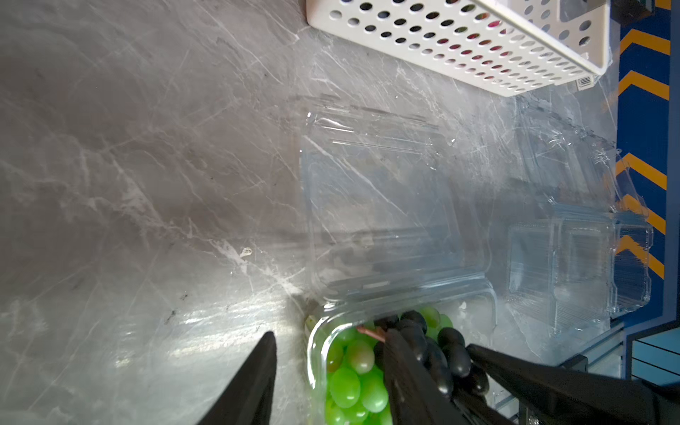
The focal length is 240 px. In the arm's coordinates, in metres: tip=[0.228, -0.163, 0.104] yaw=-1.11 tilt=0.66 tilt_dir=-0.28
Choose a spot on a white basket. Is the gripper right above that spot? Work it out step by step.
White basket: at (475, 40)
Spot straight below the gripper: (275, 282)
Gap right in the image ≈ 0.144 m
Gap up in the image ≈ 0.174 m
Image right, in the arm's axes = (cos(yaw), sin(yaw)) = (cos(-1.11), sin(-1.11)) = (0.445, -0.896)
Image up, in the arm's axes = (-sin(yaw), cos(yaw)) = (0.896, 0.445)
Move = gap right * image right + gap up * image up = 0.144 * (0.445, -0.896) + 0.174 * (0.896, 0.445) = (0.220, -0.052) m
Goal = tip + move = (0.228, -0.163) + (0.220, -0.052) = (0.448, -0.215) m
Length of the move = sqrt(0.220^2 + (-0.052)^2) = 0.226 m
Lined up (within 0.02 m)? 0.226 >= 0.02, so no
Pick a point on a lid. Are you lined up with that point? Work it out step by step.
Lid: at (386, 241)
Spot straight below the gripper: (275, 282)
Gap right in the image ≈ 0.101 m
Gap up in the image ≈ 0.023 m
Image right, in the arm's axes = (cos(yaw), sin(yaw)) = (cos(-1.11), sin(-1.11)) = (0.445, -0.896)
Image up, in the arm's axes = (-sin(yaw), cos(yaw)) = (0.896, 0.445)
Move = gap right * image right + gap up * image up = 0.101 * (0.445, -0.896) + 0.023 * (0.896, 0.445) = (0.066, -0.080) m
Goal = tip + move = (0.228, -0.163) + (0.066, -0.080) = (0.294, -0.243) m
Length of the move = sqrt(0.066^2 + (-0.080)^2) = 0.104 m
Lined up (within 0.02 m)? 0.104 >= 0.02, so no
